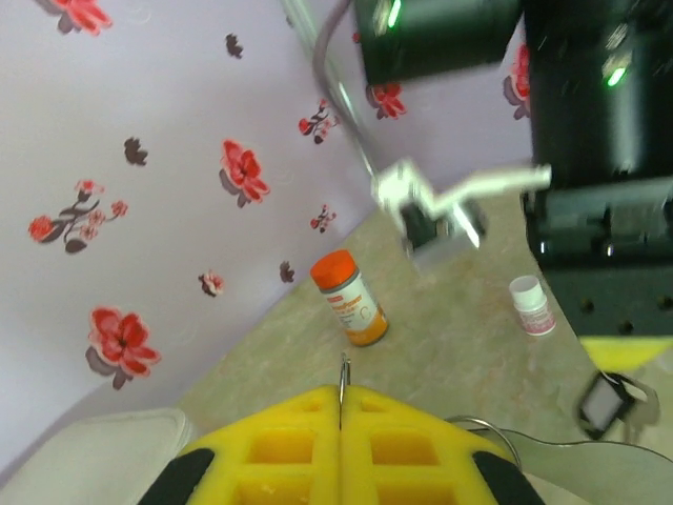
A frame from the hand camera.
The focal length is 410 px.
1. How far back from the lens is the point at (x=220, y=305) in millimeters? Answer in JSON.
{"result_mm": 684}
2. how far away is the point at (x=652, y=436) from the camera in this shot
[millimeters] Answer in JSON.
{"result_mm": 262}
3. Depth to the orange-capped pill bottle near (x=351, y=302), please. [millimeters] Answer in JSON.
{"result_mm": 465}
4. How far away from the viewer does the point at (x=108, y=397) sit in millimeters? Answer in JSON.
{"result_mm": 568}
5. Checking: how far is the point at (x=443, y=54) from my camera right now in millimeters? Answer in JSON.
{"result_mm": 162}
6. What's the length of the vector from the point at (x=321, y=160) to the point at (x=108, y=397) in millimeters? Answer in JSON.
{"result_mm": 554}
7. If I'm looking through this camera, how far away is the point at (x=655, y=138) in millimeters? Answer in JSON.
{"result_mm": 153}
